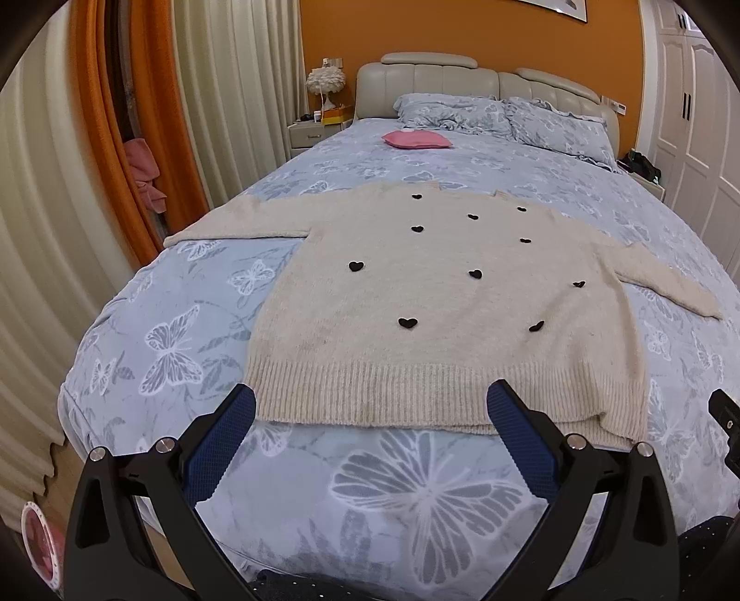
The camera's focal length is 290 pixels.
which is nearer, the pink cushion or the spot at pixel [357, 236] spot at pixel [357, 236]
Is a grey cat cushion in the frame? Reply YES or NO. NO
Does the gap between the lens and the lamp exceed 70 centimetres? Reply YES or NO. YES
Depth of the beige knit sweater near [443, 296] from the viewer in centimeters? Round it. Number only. 32
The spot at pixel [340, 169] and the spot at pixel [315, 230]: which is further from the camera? spot at pixel [340, 169]
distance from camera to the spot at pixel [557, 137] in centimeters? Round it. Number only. 102
